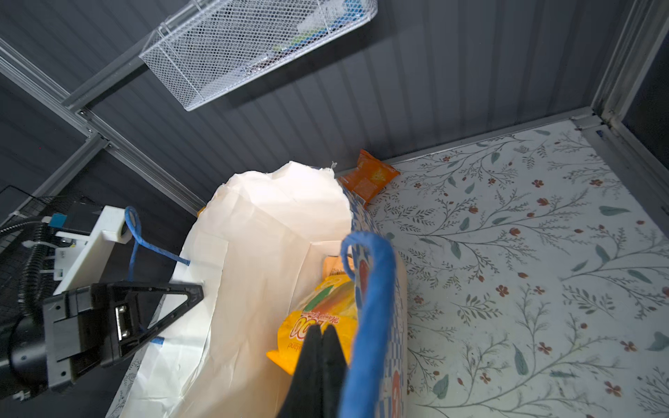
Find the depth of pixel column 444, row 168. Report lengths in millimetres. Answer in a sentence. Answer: It's 550 millimeters away.
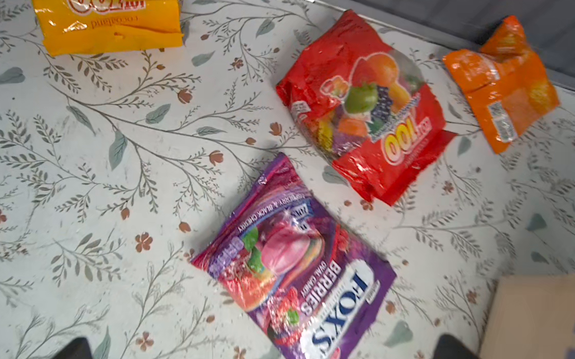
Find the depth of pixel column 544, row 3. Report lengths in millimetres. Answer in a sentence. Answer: It's 456 millimeters away.
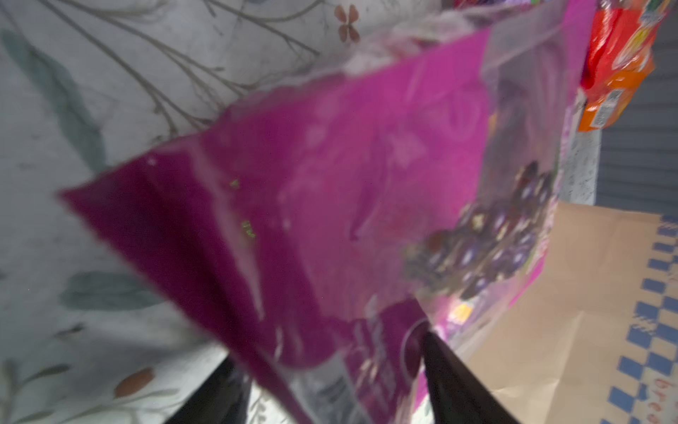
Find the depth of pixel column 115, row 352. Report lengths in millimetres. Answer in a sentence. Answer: It's 77 millimeters away.
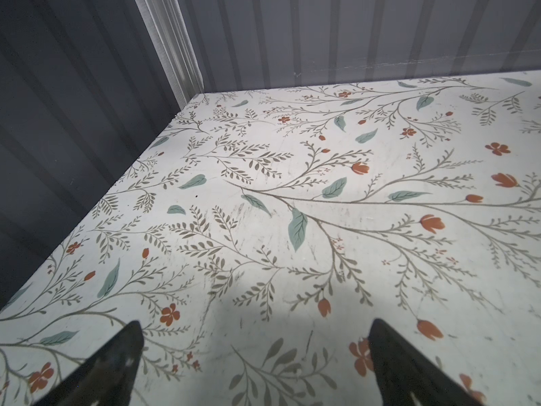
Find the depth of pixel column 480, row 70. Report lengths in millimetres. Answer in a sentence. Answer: It's 340 millimeters away.
